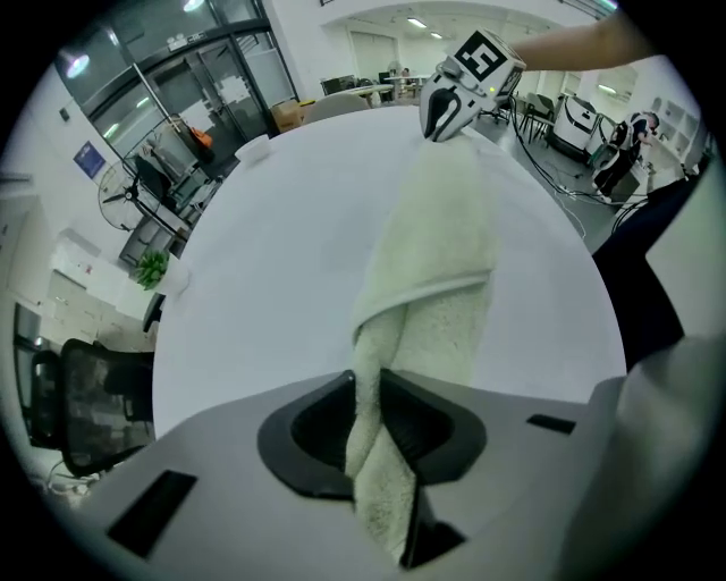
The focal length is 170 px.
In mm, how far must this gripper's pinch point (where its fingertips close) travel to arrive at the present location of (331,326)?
53

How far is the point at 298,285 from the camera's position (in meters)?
0.167

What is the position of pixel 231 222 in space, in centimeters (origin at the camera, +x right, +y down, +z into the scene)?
(-23.2, -11.6, 24.6)

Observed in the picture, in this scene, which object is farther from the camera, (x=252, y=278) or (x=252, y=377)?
(x=252, y=278)

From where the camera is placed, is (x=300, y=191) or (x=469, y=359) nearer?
(x=469, y=359)

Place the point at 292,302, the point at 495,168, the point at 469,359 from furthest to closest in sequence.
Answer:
the point at 495,168
the point at 292,302
the point at 469,359

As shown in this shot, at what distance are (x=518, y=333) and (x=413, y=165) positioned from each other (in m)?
0.249

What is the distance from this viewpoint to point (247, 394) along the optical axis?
13.1 centimetres

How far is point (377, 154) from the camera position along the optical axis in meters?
0.243

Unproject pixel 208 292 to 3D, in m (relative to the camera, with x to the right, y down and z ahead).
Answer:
(-0.220, 0.005, 0.192)

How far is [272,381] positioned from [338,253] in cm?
13.9

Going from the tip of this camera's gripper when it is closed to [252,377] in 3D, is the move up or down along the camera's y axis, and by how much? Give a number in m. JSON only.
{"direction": "down", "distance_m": 0.032}

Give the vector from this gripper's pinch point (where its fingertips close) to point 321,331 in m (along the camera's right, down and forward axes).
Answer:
(-0.044, -0.016, 0.034)

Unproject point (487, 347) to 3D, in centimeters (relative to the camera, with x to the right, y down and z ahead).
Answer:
(9.7, 4.7, 11.3)

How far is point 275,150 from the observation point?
362mm

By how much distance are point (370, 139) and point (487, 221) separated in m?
0.286

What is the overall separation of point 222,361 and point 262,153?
493 mm

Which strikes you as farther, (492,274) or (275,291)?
(275,291)

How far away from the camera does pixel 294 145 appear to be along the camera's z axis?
344 millimetres

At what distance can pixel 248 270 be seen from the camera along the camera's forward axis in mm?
190

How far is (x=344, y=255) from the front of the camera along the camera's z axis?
0.558 feet

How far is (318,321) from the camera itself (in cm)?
14.8

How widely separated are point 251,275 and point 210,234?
0.189m

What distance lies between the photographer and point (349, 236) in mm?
179

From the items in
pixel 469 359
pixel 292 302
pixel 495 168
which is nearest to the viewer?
pixel 469 359

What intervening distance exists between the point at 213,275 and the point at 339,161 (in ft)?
0.894

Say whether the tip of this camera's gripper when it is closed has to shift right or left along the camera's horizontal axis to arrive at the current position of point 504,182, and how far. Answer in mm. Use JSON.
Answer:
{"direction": "right", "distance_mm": 195}
